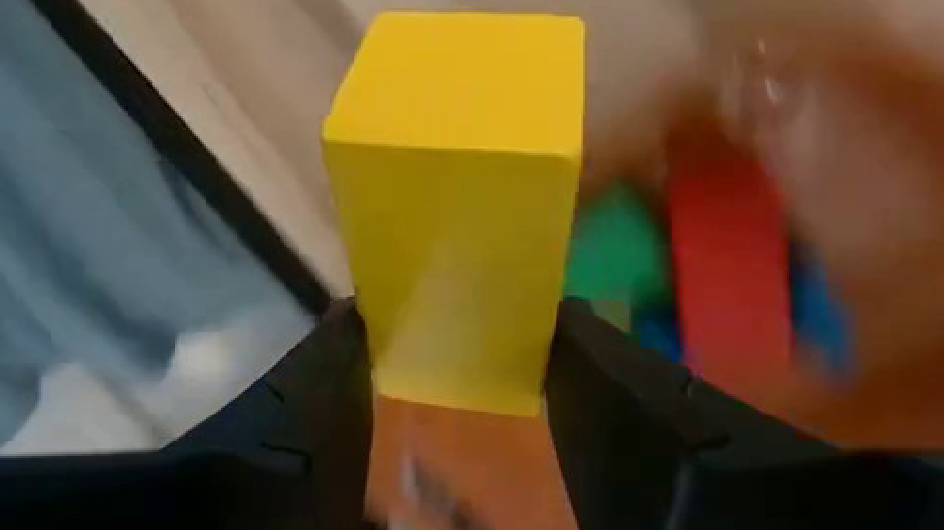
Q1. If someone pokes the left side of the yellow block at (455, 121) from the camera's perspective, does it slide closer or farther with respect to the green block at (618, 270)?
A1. closer

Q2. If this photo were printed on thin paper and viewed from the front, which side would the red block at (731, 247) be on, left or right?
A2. right

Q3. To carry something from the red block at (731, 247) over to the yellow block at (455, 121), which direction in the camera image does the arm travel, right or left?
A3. left

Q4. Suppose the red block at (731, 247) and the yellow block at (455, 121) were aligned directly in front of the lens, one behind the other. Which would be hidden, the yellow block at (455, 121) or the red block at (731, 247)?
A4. the red block

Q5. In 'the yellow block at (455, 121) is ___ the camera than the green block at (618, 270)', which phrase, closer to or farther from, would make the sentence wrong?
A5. farther from

